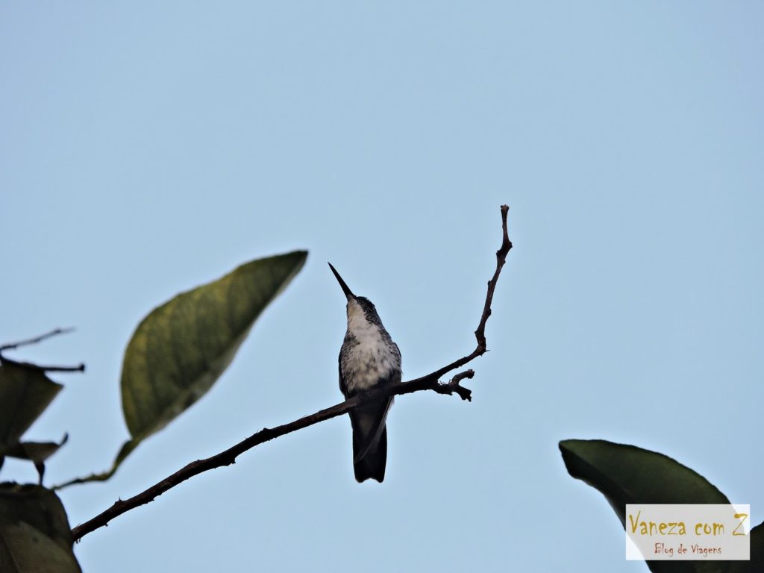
quick check: the thin twig @ 319,415 or the large leaf @ 195,342 closer to cam?
Answer: The large leaf.
Depth estimate for the surface at 227,296, please. Roughly is fine.
Answer: Around 45cm.
How far is the thin twig @ 319,415 away from the large leaf @ 195,342? Roughly is fine.
Answer: Around 11cm.
What is the Euclidean distance between the surface at 209,364 and the surface at 227,296? Roughly is fine.
Answer: Around 3cm.
what depth is the surface at 160,345 at
Roughly is fine.
Answer: Around 44cm.
Depth reading at the surface at 147,389? Roughly is fine.
Answer: Around 44cm.
Tell me the distance from the viewpoint to the surface at 209,364. Roughly is fine.
Answer: Around 44cm.
